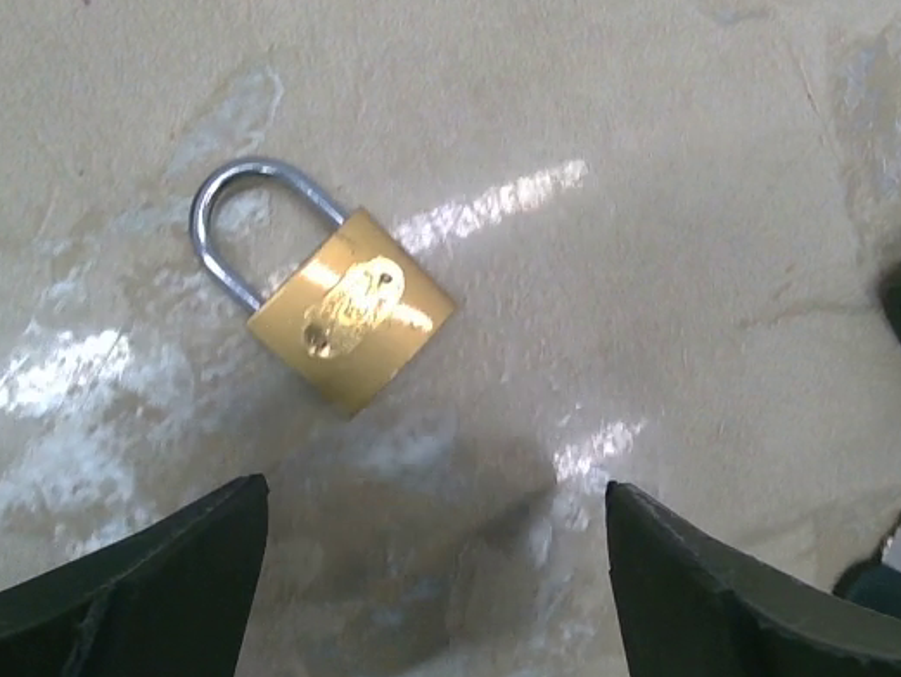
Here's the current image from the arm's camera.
**To bring the key at (881, 584) to the middle of the view, should the image content be dragged left or right?**
left

**In a horizontally flipped, selfie-style version of this photo, is the key at (881, 584) on the left or right?**
left

